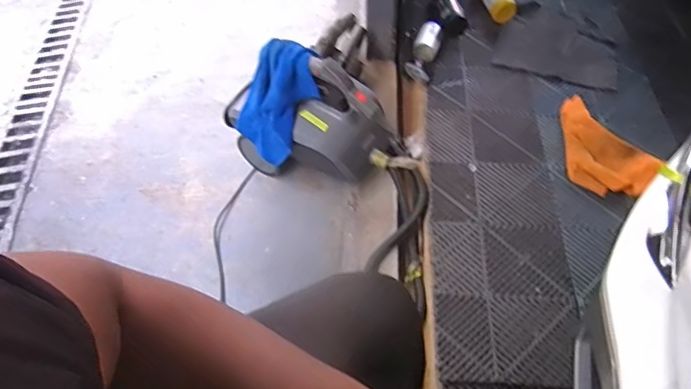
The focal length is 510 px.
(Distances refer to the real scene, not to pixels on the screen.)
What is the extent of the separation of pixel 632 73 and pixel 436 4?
0.67 meters

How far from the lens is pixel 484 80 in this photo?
5.255ft

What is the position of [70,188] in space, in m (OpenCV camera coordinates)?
(-0.795, -0.016, 1.505)

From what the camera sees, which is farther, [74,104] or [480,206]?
[74,104]

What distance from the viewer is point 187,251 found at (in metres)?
1.33

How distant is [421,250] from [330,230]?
240mm

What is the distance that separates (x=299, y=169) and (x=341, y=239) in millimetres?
280

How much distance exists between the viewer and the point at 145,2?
6.952 ft

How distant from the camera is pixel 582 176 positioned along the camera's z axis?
135.4 centimetres

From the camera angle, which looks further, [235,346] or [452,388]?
[452,388]

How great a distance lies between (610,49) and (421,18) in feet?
2.09

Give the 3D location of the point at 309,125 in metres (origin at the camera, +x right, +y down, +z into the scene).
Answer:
(-0.086, -0.167, 1.243)

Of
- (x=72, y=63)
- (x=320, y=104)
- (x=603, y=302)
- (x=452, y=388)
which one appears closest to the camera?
(x=603, y=302)

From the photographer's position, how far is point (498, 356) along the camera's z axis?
1.07m

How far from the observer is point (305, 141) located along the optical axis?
1263mm

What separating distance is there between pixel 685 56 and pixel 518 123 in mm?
714

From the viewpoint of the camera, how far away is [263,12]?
78.11 inches

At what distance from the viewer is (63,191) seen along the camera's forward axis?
1.50m

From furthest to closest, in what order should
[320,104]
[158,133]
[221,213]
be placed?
[158,133] > [221,213] > [320,104]

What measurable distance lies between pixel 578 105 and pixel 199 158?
3.693ft

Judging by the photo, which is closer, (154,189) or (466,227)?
(466,227)

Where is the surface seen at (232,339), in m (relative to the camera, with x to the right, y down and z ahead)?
(-0.081, 0.105, 0.370)

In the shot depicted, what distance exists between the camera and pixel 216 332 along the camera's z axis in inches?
14.50
